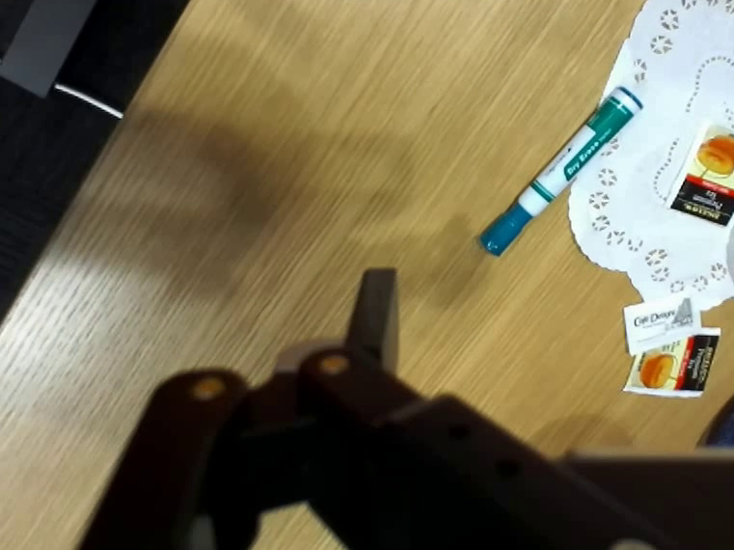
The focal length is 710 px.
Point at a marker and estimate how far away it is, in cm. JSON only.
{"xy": [559, 173], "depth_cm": 42.7}
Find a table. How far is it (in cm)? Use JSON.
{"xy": [370, 59], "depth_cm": 40.6}
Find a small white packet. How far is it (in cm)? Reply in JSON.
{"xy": [663, 321], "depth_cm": 49.5}
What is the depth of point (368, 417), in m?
0.098
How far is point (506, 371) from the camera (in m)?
0.492
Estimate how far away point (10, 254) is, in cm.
113.7
